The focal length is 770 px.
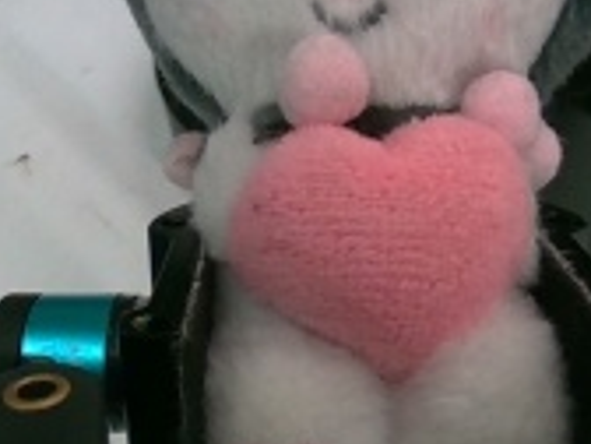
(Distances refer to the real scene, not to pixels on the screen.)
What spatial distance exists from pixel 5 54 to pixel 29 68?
0.019 meters

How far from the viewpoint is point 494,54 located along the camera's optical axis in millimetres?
83

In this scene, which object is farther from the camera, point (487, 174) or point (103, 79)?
point (103, 79)

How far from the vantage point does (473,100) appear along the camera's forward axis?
0.083 m

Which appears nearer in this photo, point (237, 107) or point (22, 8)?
point (237, 107)

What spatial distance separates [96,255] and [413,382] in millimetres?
228

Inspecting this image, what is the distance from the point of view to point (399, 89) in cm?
8.2

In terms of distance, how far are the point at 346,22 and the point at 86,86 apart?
28.9 centimetres

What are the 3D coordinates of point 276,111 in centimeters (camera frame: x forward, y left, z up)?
(8.6, 0.2, 1.2)

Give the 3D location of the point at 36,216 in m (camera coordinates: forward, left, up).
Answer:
(0.302, 0.103, 0.002)

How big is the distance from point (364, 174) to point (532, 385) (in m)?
0.028

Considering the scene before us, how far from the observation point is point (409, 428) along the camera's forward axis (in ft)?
0.259

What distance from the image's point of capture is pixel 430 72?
82 millimetres

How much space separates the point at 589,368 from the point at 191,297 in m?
0.041

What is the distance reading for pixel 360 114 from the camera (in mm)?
82

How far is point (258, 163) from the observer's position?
0.080 metres

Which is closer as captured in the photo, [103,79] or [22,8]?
[103,79]

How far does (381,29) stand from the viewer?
3.16 inches

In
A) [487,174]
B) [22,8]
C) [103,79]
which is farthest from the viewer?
[22,8]

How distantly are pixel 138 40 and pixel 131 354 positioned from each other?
313mm

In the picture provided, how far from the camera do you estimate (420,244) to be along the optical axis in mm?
74

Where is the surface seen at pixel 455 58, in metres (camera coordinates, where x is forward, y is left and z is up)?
(0.082, -0.017, 0.017)

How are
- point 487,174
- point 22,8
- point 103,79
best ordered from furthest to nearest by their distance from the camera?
point 22,8
point 103,79
point 487,174
